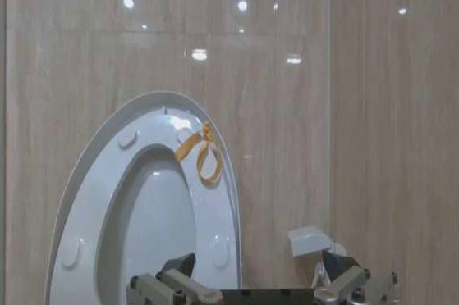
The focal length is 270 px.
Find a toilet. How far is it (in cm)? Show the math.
Pixel: (138, 208)
Edge pixels: (54, 232), (239, 232)
Apparent span = 239 - 54 = 185 px
Physical span ≈ 38.3 cm
Depth = focal length × physical span / apparent span = 270 × 38.3 / 185 = 55.9 cm
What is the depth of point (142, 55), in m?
0.865
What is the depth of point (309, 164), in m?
0.851
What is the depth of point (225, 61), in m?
0.874
